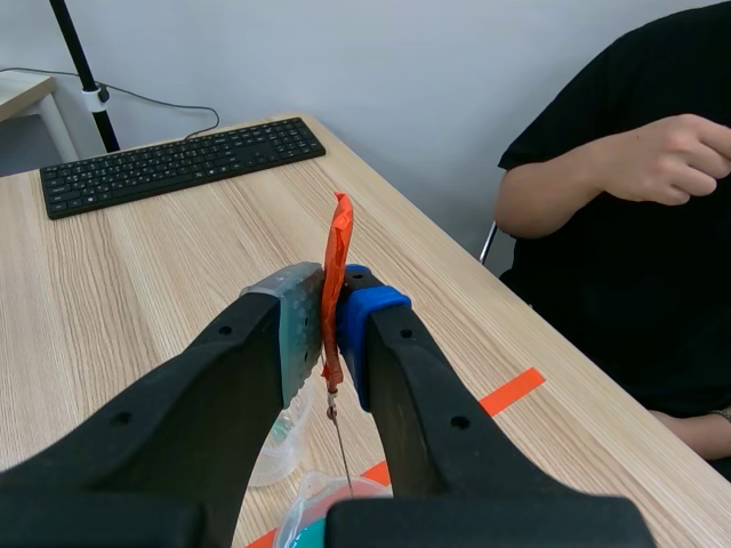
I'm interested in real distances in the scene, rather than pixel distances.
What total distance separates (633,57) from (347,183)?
41.4cm

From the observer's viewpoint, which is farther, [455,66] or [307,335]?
[455,66]

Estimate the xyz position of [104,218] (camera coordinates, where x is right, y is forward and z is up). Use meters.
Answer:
(-0.371, 0.613, 0.073)

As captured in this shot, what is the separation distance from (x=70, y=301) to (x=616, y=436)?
607 millimetres

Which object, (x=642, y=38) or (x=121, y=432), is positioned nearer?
(x=121, y=432)

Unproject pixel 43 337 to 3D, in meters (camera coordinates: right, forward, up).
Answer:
(-0.353, 0.473, -0.071)

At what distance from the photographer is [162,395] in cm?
6.8

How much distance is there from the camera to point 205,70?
32.78 inches

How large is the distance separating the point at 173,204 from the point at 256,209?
0.396ft

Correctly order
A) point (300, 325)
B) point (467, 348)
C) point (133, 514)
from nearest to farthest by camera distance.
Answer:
1. point (133, 514)
2. point (300, 325)
3. point (467, 348)

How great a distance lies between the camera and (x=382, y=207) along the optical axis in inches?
26.50

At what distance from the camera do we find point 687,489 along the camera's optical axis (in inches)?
15.87

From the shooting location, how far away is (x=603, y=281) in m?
0.614

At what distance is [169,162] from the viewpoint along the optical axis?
691 millimetres

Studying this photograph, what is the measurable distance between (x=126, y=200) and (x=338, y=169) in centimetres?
32.1

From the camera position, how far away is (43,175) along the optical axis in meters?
0.643

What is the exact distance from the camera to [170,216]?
627 millimetres

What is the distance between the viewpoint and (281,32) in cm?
76.9

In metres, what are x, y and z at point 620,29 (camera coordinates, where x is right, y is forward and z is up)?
(0.399, 0.709, 0.390)

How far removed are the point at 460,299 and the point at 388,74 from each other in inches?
18.32

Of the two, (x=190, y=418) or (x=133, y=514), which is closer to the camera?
(x=133, y=514)

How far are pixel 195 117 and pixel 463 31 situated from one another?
1.781 ft

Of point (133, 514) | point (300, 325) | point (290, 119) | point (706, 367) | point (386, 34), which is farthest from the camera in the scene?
point (290, 119)
